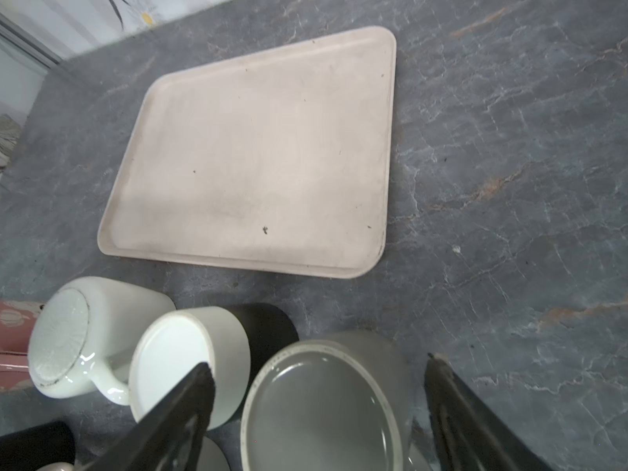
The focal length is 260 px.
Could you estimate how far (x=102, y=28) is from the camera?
55.5cm

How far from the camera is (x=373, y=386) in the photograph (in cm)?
11.4

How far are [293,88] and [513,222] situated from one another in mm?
271

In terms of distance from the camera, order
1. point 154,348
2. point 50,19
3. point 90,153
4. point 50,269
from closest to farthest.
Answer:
point 154,348, point 50,269, point 90,153, point 50,19

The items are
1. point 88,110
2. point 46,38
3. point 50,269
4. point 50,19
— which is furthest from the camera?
point 46,38

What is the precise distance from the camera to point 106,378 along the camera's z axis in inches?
8.16

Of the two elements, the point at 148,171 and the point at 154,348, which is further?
the point at 148,171

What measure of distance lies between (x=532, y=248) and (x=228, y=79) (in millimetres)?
399

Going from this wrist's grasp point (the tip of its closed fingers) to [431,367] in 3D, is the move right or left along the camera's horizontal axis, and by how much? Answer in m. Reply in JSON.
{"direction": "right", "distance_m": 0.040}

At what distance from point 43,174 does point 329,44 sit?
1.809ft

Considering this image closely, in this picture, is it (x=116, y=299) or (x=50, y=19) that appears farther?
(x=50, y=19)

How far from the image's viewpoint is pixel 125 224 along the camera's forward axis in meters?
0.367

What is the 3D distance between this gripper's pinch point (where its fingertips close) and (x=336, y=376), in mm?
28

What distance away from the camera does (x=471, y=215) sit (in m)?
0.223

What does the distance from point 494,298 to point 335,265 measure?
127mm

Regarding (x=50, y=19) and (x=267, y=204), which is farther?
(x=50, y=19)

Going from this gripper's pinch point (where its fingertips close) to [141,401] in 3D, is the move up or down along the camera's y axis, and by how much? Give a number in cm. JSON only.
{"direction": "down", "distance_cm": 4.9}

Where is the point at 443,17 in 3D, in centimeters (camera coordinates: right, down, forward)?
(14.1, -22.3, 28.1)

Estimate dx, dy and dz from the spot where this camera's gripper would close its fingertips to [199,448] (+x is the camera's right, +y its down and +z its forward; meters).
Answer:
(-0.037, 0.017, -0.007)

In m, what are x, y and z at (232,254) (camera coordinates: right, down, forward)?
(-0.088, 0.019, 0.293)

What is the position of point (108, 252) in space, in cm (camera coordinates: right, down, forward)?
(-26.7, 2.0, 35.0)

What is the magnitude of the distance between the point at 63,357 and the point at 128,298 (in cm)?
5.8

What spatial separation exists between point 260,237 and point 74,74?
0.612 m

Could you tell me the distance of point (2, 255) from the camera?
461mm

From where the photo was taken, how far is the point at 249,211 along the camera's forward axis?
0.984ft

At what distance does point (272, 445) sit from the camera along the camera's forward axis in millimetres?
124

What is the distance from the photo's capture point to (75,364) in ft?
0.715
